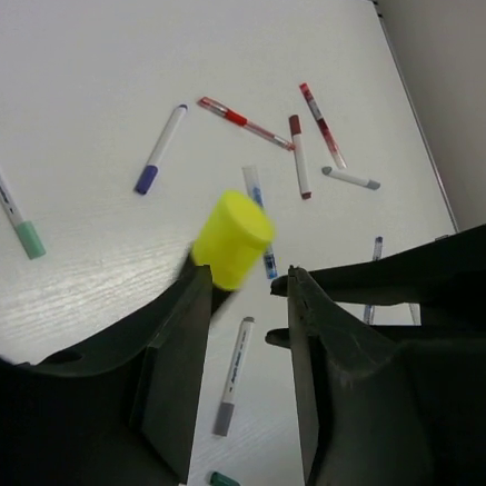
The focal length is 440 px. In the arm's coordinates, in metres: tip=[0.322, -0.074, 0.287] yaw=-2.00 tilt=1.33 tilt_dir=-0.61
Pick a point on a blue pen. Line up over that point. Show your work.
Blue pen: pixel (148, 176)
Where the gripper would land: (56, 354)
Gap right in the image ≈ 0.055 m
Gap up in the image ≈ 0.178 m
Image right, in the arm's axes = (cos(yaw), sin(yaw)) = (cos(-2.00), sin(-2.00)) = (-0.416, -0.909)
Image up, in the arm's axes = (-sin(yaw), cos(yaw)) = (0.909, -0.416)
Move = gap right × image right + gap up × image up = 0.055 × (-0.416, -0.909) + 0.178 × (0.909, -0.416) = (0.139, -0.124) m
Target = tip + move = (0.322, -0.074) + (0.139, -0.124) = (0.461, -0.198) m
Distance to move = √(0.139² + (-0.124)²) = 0.186 m
Lined up to begin with (within 0.02 m)? 0.186 ≥ 0.02, so no
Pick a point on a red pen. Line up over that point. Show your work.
Red pen: pixel (208, 103)
Where the gripper would land: (56, 354)
Gap right in the image ≈ 0.118 m
Gap up in the image ≈ 0.297 m
Image right, in the arm's axes = (cos(yaw), sin(yaw)) = (cos(-2.00), sin(-2.00)) = (-0.416, -0.909)
Image up, in the arm's axes = (-sin(yaw), cos(yaw)) = (0.909, -0.416)
Move = gap right × image right + gap up × image up = 0.118 × (-0.416, -0.909) + 0.297 × (0.909, -0.416) = (0.221, -0.231) m
Target = tip + move = (0.322, -0.074) + (0.221, -0.231) = (0.543, -0.305) m
Distance to move = √(0.221² + (-0.231)²) = 0.320 m
Lined up to begin with (within 0.02 m)? 0.320 ≥ 0.02, so no
